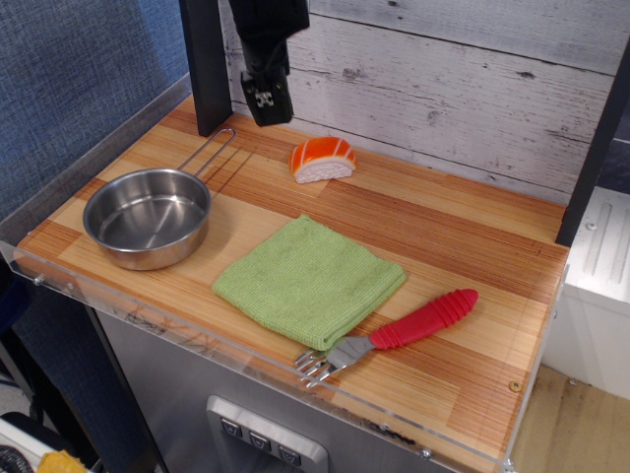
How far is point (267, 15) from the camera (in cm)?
37.8
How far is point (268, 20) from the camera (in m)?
0.381
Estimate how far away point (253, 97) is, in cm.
39.6
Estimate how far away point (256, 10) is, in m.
0.375
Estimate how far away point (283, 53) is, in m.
0.453
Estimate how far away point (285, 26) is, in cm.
38.6
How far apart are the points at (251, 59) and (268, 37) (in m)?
0.022
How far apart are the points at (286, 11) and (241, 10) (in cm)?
2.8
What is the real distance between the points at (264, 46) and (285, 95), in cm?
3.4
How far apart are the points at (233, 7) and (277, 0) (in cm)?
2.7
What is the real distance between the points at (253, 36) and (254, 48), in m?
0.012
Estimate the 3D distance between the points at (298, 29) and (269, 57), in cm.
3.2
